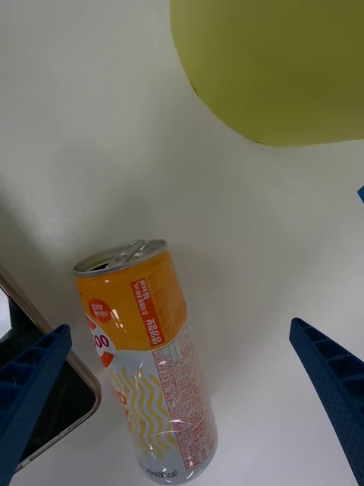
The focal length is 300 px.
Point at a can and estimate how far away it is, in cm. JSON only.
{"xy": [136, 307], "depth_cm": 14.1}
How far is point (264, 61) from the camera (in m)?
0.114
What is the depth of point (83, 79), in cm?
16.9
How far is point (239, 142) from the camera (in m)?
0.195
